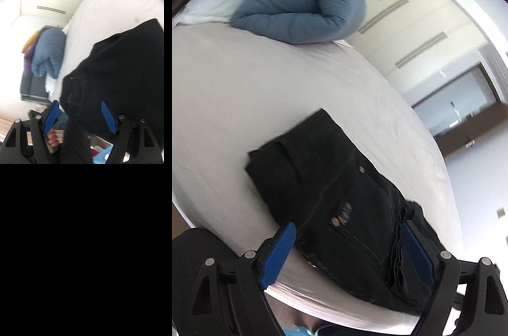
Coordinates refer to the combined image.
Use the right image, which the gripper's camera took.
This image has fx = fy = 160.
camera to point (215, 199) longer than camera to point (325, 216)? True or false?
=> False
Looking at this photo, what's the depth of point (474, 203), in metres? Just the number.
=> 1.419
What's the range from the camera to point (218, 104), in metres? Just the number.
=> 0.177
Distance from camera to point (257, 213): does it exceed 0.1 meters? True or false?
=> True
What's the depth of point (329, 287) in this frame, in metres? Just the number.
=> 0.164
